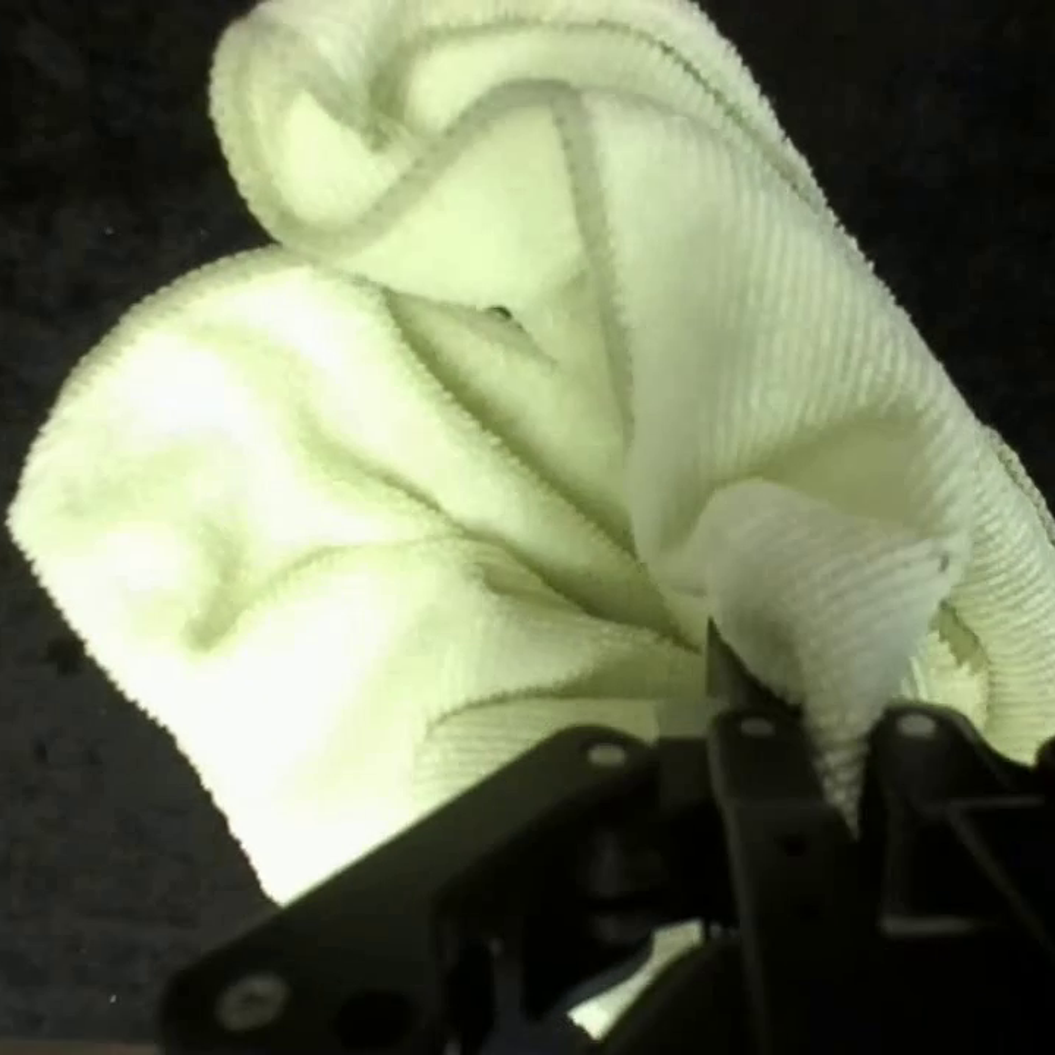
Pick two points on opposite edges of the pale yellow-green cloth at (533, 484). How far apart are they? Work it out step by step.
True size: about 14.3 cm
Edge pixels: (174, 735), (862, 257)
Size in pixels = sqrt((862 - 174)^2 + (735 - 257)^2) = 838 px
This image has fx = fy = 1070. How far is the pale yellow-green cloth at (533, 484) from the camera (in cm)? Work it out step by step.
Depth = focal length * true size / size in pixels = 1070 * 14.3 / 838 = 18.3 cm
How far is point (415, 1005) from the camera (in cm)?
8.6
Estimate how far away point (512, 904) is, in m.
0.103
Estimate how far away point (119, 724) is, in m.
0.237
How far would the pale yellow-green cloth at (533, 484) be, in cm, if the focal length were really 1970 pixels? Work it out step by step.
Depth = focal length * true size / size in pixels = 1970 * 14.3 / 838 = 33.6 cm
